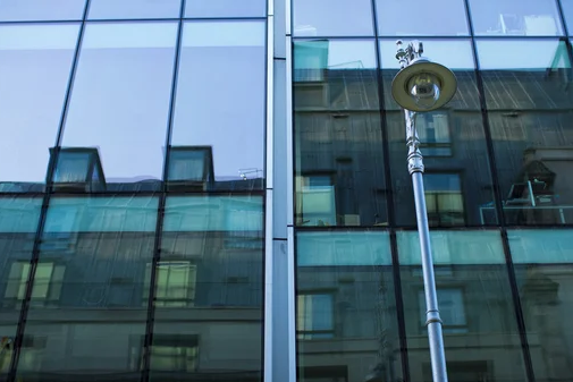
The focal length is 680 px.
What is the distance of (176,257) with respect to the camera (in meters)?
12.0

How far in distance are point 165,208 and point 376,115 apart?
14.7 feet

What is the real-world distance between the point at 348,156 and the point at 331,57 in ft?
7.70

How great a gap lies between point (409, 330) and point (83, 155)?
6.92 meters

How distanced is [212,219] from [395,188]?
11.2 feet

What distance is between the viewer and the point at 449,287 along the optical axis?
11741 mm

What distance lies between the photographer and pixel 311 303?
38.2 feet

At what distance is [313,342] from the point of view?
11.3 metres

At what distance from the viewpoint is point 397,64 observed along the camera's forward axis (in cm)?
1389

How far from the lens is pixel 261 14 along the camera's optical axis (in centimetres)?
1473

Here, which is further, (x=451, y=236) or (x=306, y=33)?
(x=306, y=33)

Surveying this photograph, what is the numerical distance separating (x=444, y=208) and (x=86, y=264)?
6.54 m

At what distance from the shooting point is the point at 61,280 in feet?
38.9

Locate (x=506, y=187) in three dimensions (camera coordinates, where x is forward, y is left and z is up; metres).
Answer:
(12.67, -4.10, 0.06)

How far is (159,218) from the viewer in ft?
40.6

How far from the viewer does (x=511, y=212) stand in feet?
40.7

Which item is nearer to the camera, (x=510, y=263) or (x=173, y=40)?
(x=510, y=263)

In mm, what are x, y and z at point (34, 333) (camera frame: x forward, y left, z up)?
(11418, 4264, -2420)

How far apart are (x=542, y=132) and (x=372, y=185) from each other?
357 centimetres

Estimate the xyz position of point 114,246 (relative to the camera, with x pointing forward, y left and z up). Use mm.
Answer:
(12142, 3101, -1000)
